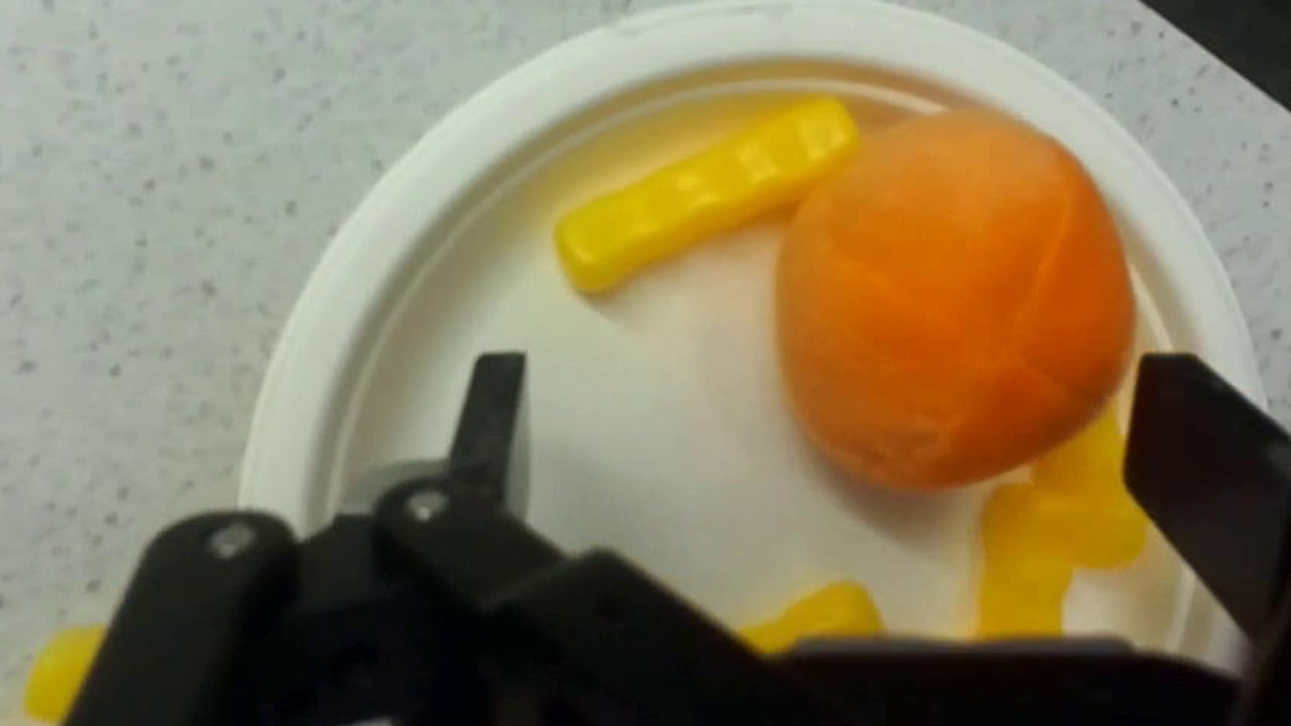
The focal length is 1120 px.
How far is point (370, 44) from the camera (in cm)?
18.4
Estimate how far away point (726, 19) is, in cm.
18.4
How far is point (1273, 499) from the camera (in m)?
0.126
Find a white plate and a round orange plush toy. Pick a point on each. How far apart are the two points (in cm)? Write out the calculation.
White plate: pixel (678, 474), depth ~ 19.1 cm
Round orange plush toy: pixel (955, 299), depth ~ 15.1 cm
Difference across the image ~ 4.7 cm
Depth difference = 19.1 - 15.1 = 4.0 cm
Distance = sqrt(difference across the image**2 + depth difference**2) = sqrt(4.7**2 + 4.0**2) = 6.2 cm
